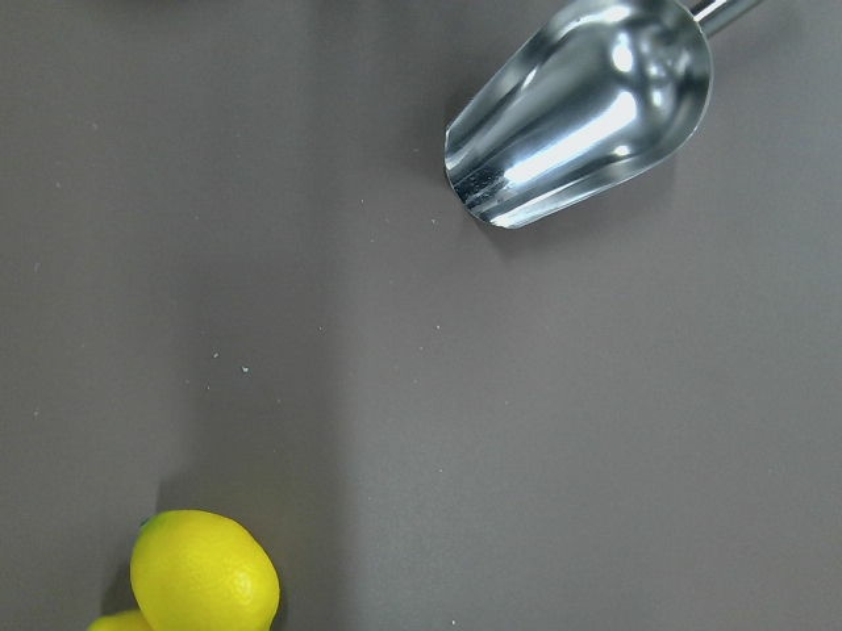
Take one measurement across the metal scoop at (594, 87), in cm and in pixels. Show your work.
Physical size ≈ 9.4 cm
Opposite edges: (538, 33), (666, 156)
Size in pixels = √((666 − 538)² + (156 − 33)²) = 178 px
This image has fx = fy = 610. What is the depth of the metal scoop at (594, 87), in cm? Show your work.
Distance = focal length × physical size / size in pixels = 610 × 9.4 / 178 = 32.2 cm
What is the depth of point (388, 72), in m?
0.356
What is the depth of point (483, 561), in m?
0.368
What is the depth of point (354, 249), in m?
0.361
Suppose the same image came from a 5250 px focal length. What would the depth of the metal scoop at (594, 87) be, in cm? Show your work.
Distance = focal length × physical size / size in pixels = 5250 × 9.4 / 178 = 277.2 cm
